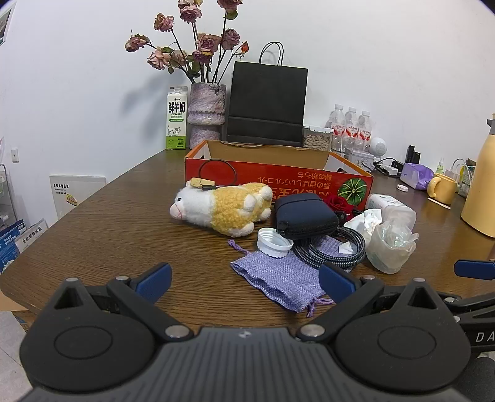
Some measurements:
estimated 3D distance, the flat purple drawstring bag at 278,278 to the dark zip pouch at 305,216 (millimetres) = 80
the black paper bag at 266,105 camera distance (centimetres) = 72.2
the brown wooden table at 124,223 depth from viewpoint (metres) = 0.295
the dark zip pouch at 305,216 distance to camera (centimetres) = 25.3
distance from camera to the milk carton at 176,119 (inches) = 29.7
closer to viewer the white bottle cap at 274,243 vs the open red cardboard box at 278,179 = white bottle cap
